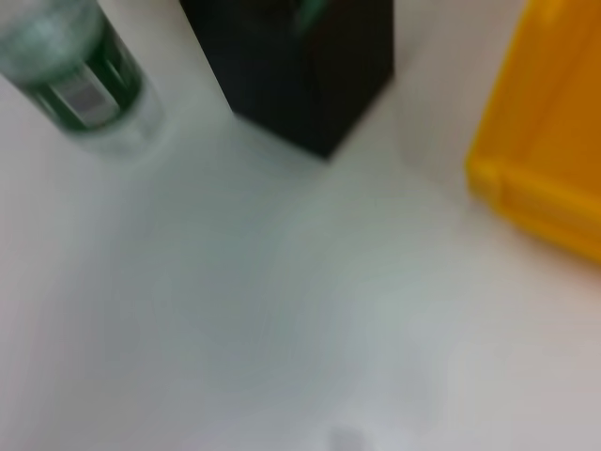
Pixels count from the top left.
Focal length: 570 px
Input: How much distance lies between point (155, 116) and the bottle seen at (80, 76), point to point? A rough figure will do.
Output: 66 millimetres
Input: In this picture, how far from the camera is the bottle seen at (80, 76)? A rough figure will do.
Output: 274 millimetres
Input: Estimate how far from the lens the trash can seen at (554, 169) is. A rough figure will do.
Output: 291 millimetres
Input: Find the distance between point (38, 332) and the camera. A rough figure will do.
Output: 303 millimetres
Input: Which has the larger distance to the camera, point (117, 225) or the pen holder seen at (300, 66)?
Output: Point (117, 225)
